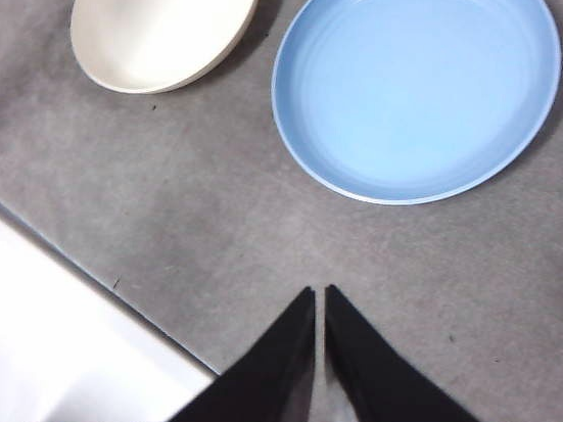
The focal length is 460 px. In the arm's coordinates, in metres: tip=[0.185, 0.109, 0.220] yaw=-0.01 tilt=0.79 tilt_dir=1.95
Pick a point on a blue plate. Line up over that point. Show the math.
Blue plate: pixel (416, 73)
Spot straight below the gripper: (425, 335)
Gap right in the picture ~ 0.008 m
Gap up in the picture ~ 0.186 m
Picture right, in the arm's axes = (cos(yaw), sin(yaw)) = (cos(-0.01), sin(-0.01)) = (1.000, -0.010)
Picture up, in the arm's axes = (-sin(yaw), cos(yaw)) = (0.010, 1.000)
Move = gap right * picture right + gap up * picture up = 0.008 * (1.000, -0.010) + 0.186 * (0.010, 1.000) = (0.010, 0.186) m
New position = tip + move = (0.185, 0.109) + (0.010, 0.186) = (0.195, 0.295) m
Length of the move = sqrt(0.010**2 + 0.186**2) = 0.186 m
Lined up already (within 0.02 m)? 0.186 >= 0.02, so no
